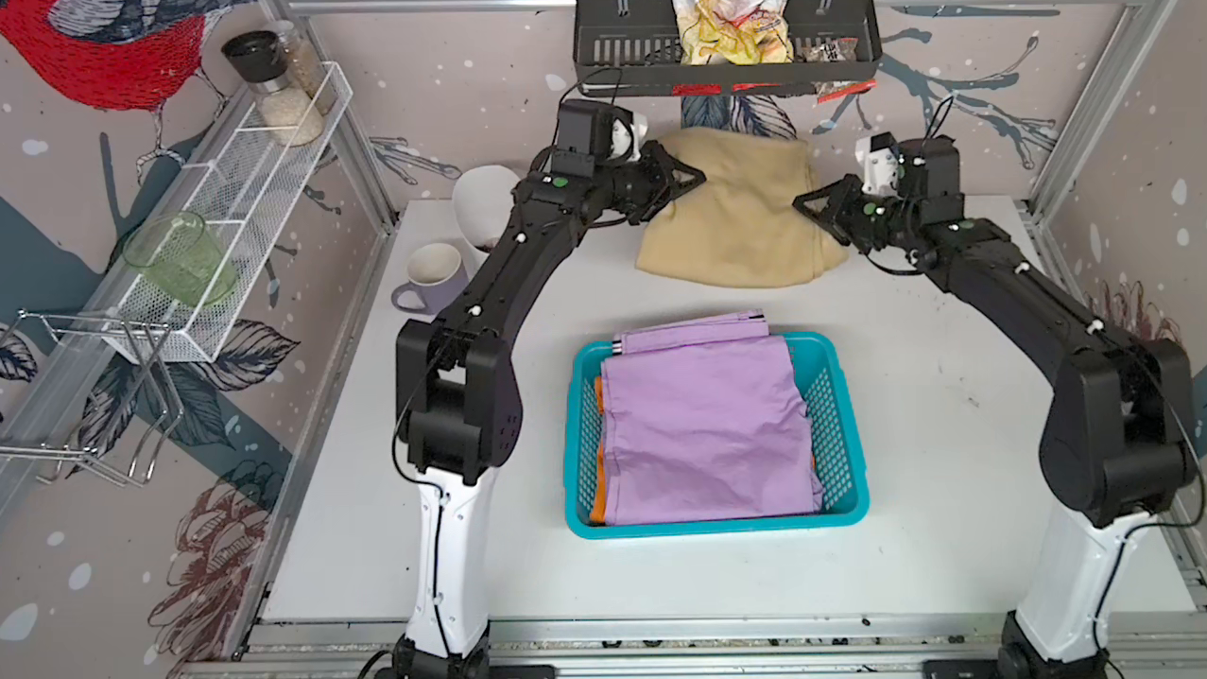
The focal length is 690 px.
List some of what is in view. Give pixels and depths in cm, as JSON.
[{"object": "black lid spice jar", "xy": [262, 59], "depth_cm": 79.8}, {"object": "green glass cup", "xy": [180, 248], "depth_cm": 70.0}, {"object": "white wire shelf", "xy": [183, 292], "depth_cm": 68.3}, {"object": "glass jar on shelf", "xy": [295, 114], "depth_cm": 84.2}]
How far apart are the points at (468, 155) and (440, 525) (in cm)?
74.8
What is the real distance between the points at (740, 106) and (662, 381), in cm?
50.2
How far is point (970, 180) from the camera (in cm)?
124.6
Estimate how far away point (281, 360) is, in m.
0.977
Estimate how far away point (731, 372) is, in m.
0.891
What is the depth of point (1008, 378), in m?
1.012
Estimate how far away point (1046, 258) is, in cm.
119.0
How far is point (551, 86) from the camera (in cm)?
110.7
